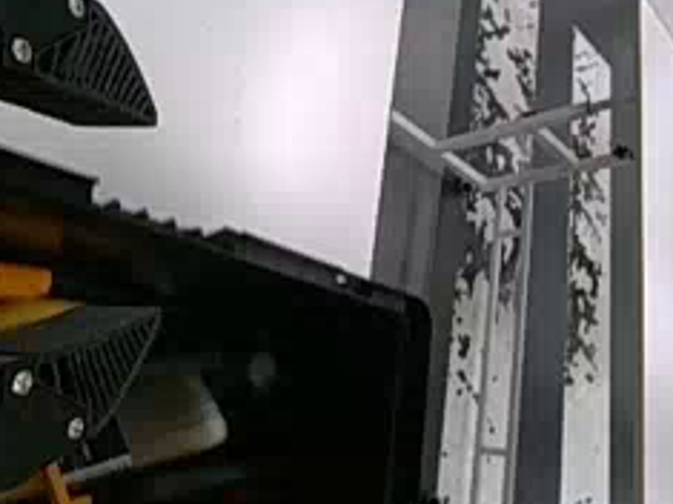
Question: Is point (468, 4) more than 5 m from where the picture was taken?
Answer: No.

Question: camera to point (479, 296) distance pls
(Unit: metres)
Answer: About 1.99 m.

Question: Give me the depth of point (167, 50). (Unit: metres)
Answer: About 0.44 m.

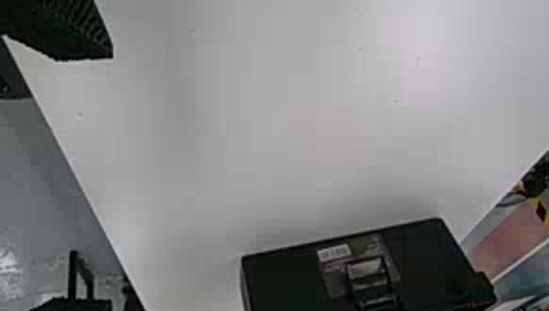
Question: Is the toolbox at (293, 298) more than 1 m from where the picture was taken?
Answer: No.

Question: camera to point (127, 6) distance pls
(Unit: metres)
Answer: About 0.27 m.

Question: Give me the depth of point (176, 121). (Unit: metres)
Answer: About 0.36 m.

